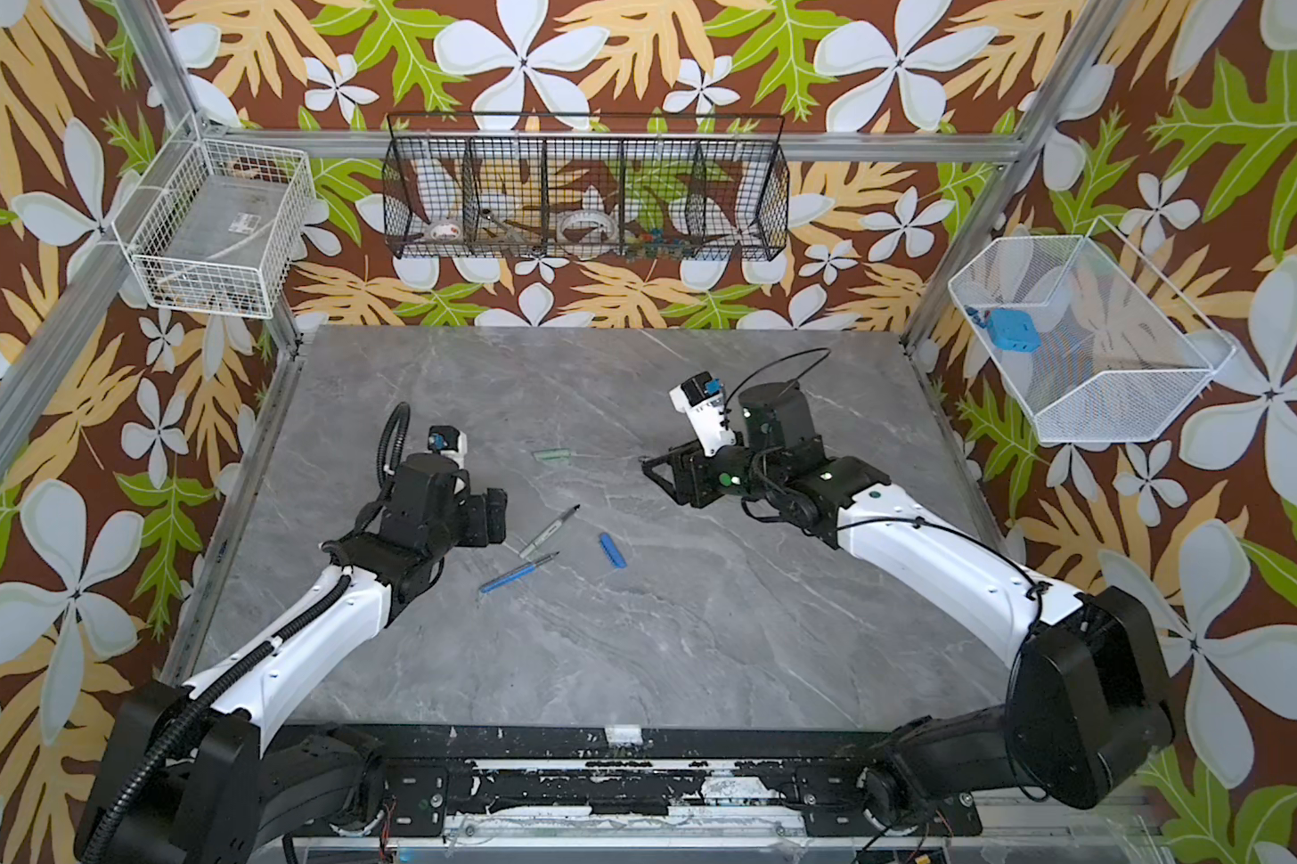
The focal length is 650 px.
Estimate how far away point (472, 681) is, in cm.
84.5
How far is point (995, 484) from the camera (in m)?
1.043
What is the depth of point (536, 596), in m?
0.917
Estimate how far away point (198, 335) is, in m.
0.973
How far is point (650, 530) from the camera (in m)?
0.984
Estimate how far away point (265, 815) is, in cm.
50.0
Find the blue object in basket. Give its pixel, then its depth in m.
(1009, 330), 0.870 m
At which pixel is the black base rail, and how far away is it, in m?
(443, 781), 0.765 m
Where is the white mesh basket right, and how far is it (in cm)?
(1083, 328), 84.9 cm
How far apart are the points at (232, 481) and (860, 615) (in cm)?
99.0
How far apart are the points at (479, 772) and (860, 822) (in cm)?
44.0
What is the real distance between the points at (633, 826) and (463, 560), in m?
0.397
